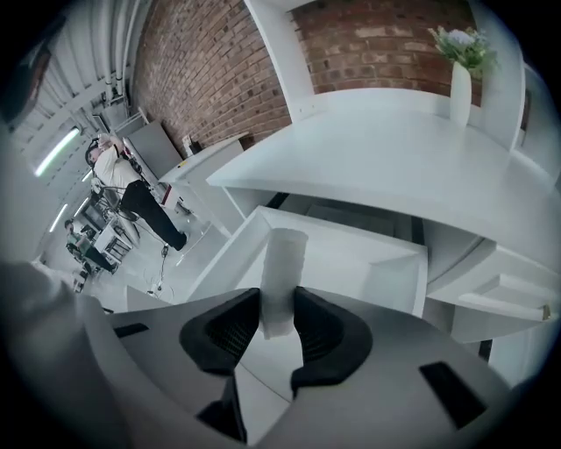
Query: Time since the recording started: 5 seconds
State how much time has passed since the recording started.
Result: 5 seconds have passed since the recording started.
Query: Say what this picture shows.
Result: A fisheye view shows a gripper holding a whitish cylindrical item above an open white drawer, with a brick wall and people in the background.
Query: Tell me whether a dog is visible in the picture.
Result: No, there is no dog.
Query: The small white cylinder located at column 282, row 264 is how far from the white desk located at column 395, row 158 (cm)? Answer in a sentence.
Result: The white desk located at column 395, row 158 and the small white cylinder located at column 282, row 264 are 18.0 cm apart.
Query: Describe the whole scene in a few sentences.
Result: A gripper with black fingers holds a whitish cylindrical object over an open white drawer in a piece of white furniture. A white vase with flowers stands on the surface above the drawer, in front of a red brick wall. On the left, people are standing in a large room with bright strip lights.
